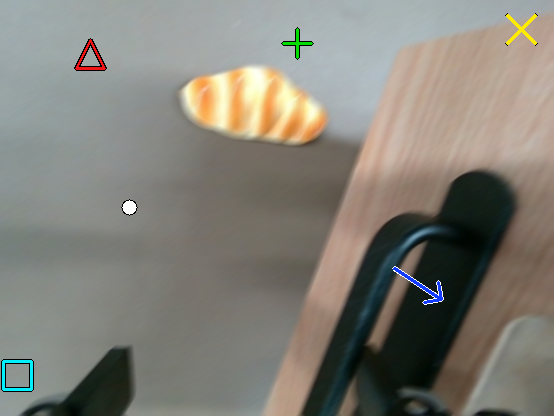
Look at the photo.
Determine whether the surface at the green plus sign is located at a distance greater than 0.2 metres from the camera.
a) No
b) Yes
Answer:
b) Yes
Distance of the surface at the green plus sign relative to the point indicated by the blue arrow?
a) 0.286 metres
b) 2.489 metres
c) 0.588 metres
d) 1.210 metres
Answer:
a) 0.286 metres
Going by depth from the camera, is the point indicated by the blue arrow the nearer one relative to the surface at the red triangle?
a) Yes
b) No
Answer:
a) Yes
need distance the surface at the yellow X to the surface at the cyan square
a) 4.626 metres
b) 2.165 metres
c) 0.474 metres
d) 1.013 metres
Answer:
c) 0.474 metres
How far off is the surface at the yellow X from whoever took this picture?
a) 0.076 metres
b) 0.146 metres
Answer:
b) 0.146 metres
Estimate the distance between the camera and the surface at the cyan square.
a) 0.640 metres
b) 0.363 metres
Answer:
b) 0.363 metres
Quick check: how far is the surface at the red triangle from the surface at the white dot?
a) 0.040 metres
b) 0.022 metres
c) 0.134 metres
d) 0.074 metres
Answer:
c) 0.134 metres
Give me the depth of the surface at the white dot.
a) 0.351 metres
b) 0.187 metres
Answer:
a) 0.351 metres
